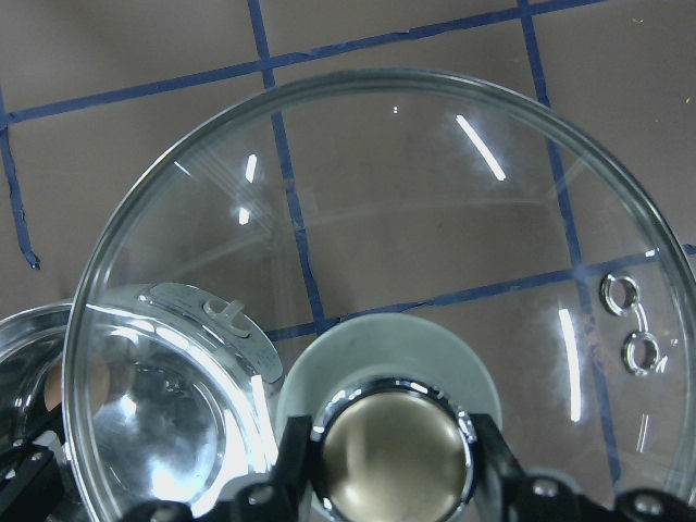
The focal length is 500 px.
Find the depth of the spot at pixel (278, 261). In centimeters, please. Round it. The spot at pixel (278, 261) sits about 45cm away.
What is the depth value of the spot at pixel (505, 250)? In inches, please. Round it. That's 18in.
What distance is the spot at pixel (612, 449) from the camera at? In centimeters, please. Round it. 46cm, roughly.
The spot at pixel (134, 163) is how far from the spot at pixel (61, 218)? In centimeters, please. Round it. Approximately 8cm.
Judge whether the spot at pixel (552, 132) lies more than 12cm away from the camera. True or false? true
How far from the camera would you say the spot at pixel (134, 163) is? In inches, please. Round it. About 18in.
